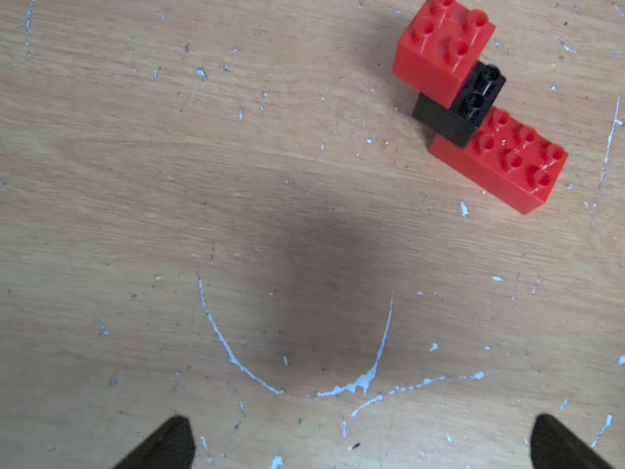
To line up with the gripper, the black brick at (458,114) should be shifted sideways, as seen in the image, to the left.
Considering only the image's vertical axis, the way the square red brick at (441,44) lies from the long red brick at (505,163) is up.
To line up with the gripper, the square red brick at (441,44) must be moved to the left in this image.
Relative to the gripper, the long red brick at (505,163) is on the right.
